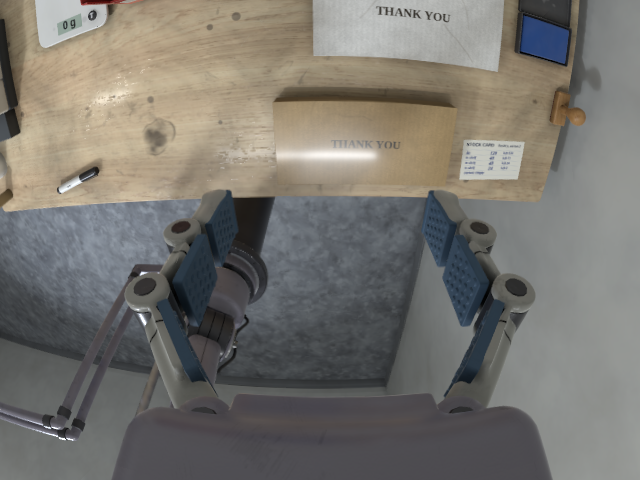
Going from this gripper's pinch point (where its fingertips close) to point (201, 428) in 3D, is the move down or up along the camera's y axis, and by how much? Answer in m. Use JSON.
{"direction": "down", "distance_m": 0.039}

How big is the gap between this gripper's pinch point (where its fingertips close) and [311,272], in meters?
1.666

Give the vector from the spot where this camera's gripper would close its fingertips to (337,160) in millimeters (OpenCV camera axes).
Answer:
(22, -113, 348)

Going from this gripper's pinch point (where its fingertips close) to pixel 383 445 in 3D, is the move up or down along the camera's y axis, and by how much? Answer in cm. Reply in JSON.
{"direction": "down", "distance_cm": 4.0}

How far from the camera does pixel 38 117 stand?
1.482 feet

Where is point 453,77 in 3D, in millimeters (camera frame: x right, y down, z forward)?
(210, -255, 438)

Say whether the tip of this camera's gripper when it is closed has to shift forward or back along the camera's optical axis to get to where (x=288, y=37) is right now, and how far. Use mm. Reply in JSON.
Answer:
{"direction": "forward", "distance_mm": 272}

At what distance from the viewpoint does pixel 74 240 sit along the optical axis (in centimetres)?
168.6

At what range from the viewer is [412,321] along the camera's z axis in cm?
177.2

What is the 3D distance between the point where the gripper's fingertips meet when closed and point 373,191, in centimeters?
43.7

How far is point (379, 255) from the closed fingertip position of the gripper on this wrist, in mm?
1615

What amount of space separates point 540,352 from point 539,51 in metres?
0.632

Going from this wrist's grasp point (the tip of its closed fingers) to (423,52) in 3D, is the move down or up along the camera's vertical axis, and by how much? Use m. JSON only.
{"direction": "up", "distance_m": 0.253}

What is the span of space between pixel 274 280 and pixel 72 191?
1.350m

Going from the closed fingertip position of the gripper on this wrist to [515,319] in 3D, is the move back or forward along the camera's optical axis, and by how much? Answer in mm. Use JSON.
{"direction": "back", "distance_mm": 54}

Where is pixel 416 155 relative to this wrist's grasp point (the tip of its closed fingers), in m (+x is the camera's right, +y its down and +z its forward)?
(0.145, -0.122, 0.340)

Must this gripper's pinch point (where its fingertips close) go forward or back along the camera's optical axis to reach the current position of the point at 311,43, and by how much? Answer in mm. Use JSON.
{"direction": "forward", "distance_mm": 278}

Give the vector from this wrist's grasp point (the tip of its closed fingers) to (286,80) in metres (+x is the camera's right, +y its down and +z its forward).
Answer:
(-0.055, -0.233, 0.311)

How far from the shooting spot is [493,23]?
0.350 m

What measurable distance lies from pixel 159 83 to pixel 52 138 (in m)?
0.288
